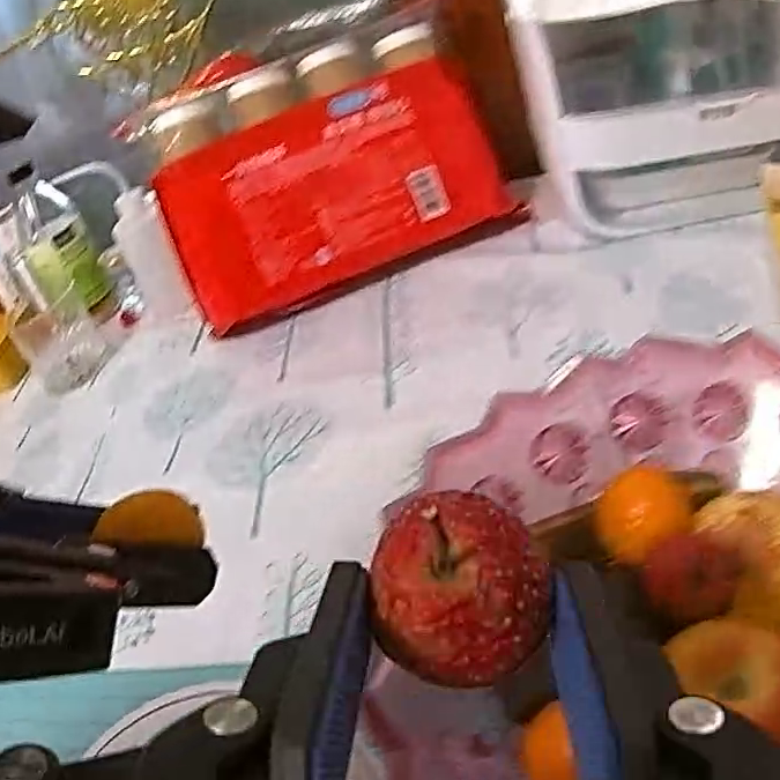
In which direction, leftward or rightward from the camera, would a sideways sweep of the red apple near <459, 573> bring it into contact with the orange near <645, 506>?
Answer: rightward
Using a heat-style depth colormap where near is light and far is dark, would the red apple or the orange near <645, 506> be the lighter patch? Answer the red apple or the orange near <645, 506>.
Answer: the red apple
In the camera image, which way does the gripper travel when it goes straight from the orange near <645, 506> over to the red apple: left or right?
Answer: left
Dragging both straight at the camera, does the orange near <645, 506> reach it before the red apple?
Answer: no
